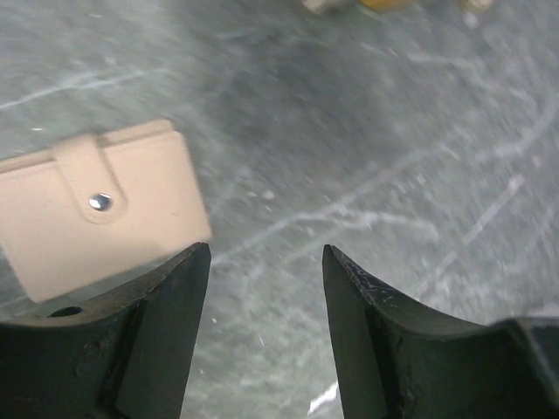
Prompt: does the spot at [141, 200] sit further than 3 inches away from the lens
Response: yes

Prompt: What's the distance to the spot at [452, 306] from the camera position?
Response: 14.6 inches

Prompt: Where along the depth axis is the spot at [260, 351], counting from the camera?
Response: 11.0 inches

